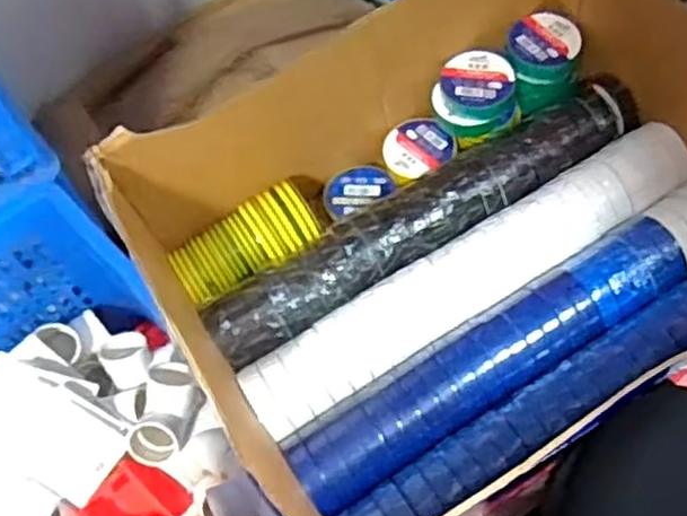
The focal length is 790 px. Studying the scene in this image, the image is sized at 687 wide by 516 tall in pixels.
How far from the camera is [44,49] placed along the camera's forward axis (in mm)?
1282

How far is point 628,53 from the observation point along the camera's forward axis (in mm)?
657

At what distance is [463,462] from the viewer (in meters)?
0.547

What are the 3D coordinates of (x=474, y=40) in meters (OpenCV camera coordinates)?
(0.120, -0.195, 0.704)

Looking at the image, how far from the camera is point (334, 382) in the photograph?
24.00 inches

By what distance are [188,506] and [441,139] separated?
1.735ft

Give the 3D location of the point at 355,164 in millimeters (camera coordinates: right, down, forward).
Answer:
(15, -86, 735)

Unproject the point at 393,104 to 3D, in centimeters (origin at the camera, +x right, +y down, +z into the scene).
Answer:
(4.9, -13.9, 72.1)

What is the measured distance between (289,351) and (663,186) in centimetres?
34.3

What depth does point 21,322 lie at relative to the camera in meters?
0.989

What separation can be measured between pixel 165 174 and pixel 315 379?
19.2 cm

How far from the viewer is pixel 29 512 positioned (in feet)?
2.999

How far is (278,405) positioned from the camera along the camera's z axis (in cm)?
60.4

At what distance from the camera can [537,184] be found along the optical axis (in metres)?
0.670

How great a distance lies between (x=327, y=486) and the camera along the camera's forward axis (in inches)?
22.30

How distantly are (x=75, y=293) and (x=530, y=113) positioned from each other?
602mm
